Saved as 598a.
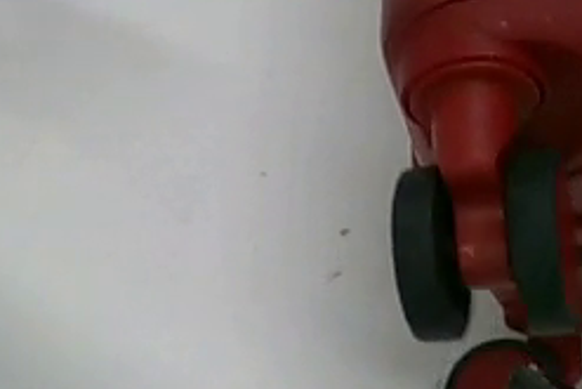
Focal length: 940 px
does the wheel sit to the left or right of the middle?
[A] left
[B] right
[B]
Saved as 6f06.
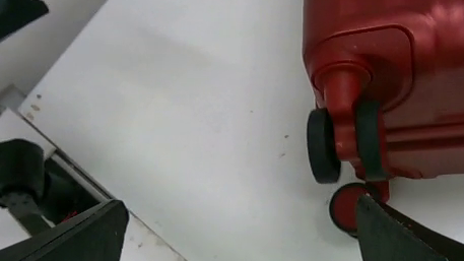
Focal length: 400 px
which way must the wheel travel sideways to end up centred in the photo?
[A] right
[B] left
[B]
